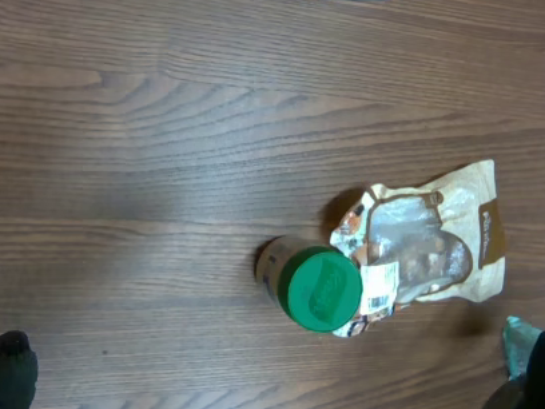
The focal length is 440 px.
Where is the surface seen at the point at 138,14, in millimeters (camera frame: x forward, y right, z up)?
(358, -113, 159)

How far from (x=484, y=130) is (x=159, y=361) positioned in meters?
0.415

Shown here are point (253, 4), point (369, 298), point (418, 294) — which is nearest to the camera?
point (253, 4)

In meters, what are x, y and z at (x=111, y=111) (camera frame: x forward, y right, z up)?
(0.357, -0.135, 0.077)

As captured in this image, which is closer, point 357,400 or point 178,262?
point 178,262

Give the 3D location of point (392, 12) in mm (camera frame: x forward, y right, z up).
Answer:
(437, 119, 192)

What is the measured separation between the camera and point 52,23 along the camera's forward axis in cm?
33.7

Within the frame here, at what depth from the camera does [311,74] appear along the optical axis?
0.413 m

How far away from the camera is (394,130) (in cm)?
44.8

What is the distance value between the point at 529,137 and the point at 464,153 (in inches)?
3.75

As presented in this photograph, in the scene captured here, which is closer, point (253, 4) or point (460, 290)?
point (253, 4)

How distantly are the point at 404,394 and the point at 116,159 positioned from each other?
387 millimetres

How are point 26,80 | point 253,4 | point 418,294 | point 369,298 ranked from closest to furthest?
point 26,80 < point 253,4 < point 369,298 < point 418,294

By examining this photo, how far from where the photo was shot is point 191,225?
38.6cm

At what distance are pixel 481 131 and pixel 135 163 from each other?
1.213ft

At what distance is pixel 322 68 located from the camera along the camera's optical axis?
1.366ft

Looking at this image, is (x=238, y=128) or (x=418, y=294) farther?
(x=418, y=294)

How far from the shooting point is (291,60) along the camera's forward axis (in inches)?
15.96

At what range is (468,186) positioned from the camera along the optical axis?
460 millimetres

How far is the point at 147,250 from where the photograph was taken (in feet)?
1.230

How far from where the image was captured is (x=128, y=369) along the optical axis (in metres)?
0.378

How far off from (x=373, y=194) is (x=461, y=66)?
0.181 metres

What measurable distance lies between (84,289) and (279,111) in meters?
0.233
